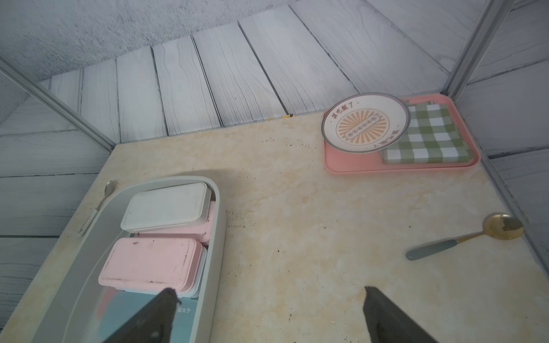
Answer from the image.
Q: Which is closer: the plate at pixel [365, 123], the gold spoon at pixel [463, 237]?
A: The gold spoon, I think.
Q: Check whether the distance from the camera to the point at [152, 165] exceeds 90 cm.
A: Nope
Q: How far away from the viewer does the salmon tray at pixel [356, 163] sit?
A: That's 44.5 cm.
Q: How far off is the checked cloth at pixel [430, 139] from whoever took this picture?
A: Roughly 41.2 cm from the viewpoint.
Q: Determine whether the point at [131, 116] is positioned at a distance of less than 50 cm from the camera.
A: Nope
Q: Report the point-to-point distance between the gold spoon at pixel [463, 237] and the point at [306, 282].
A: Roughly 27.9 cm in a straight line.
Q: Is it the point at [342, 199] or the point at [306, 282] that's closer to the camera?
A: It looks like the point at [306, 282] is nearer.
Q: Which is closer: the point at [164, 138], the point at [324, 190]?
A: The point at [324, 190] is nearer.
